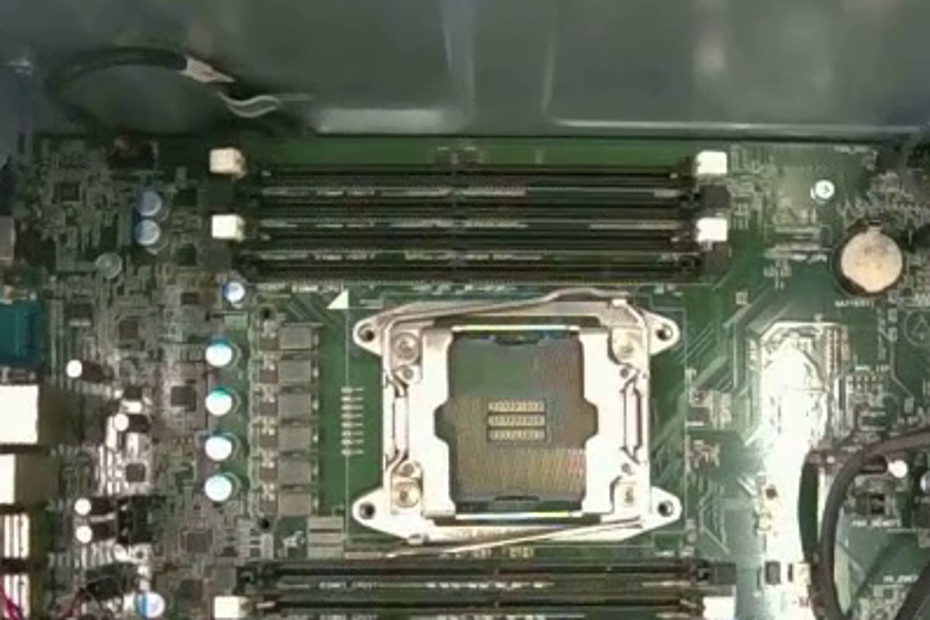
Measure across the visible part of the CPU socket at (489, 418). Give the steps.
Physical size ≈ 8.3 cm
Edge pixels: (385, 420), (649, 416)
Apparent size = sqrt((649 - 385)^2 + (420 - 416)^2) = 264 px
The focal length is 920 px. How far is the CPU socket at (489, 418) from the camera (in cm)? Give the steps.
Depth = focal length * physical size / apparent size = 920 * 8.3 / 264 = 28.9 cm
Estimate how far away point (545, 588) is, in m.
0.291
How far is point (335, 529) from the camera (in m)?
0.291
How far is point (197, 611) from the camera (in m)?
0.289
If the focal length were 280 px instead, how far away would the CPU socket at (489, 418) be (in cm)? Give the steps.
Depth = focal length * physical size / apparent size = 280 * 8.3 / 264 = 8.8 cm
